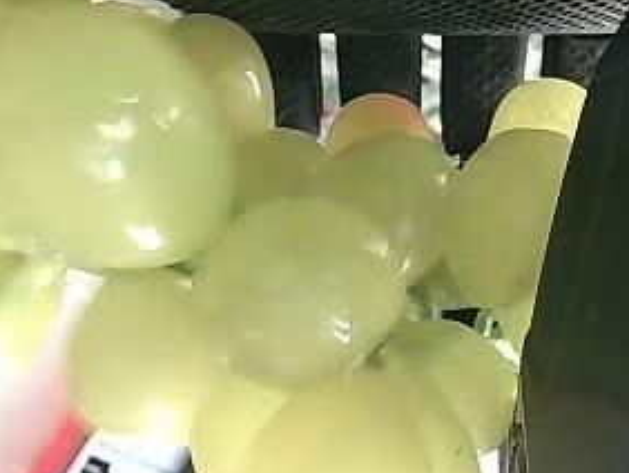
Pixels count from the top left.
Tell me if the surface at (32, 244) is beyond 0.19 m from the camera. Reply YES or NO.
NO

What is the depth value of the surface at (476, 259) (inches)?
I'd estimate 3.6 in.

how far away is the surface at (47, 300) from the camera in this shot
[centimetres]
It's 9.8 cm away.

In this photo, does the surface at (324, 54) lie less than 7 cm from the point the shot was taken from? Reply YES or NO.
NO

